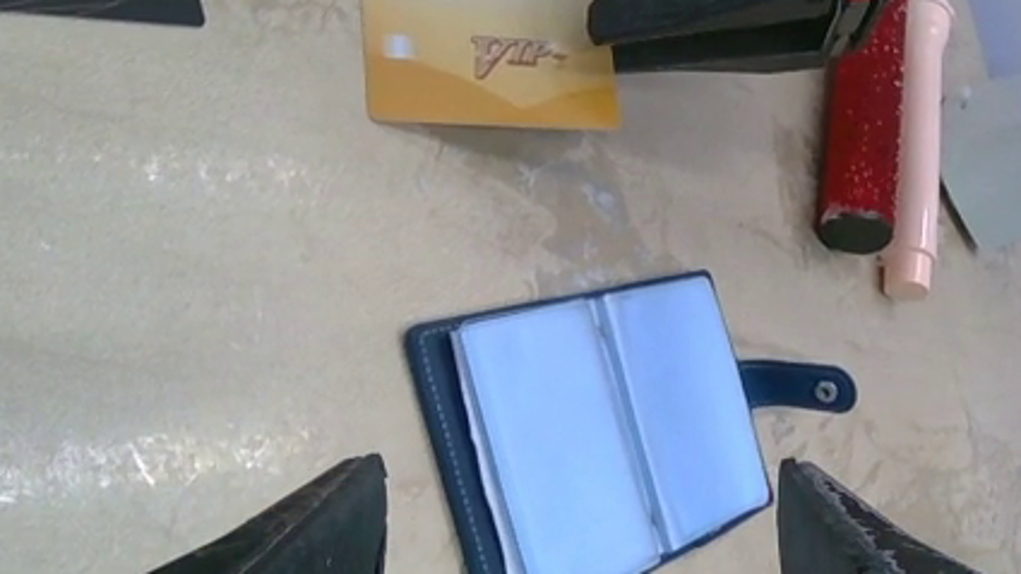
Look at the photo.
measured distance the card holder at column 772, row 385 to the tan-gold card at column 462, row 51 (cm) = 18.5
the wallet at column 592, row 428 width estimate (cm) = 9.8
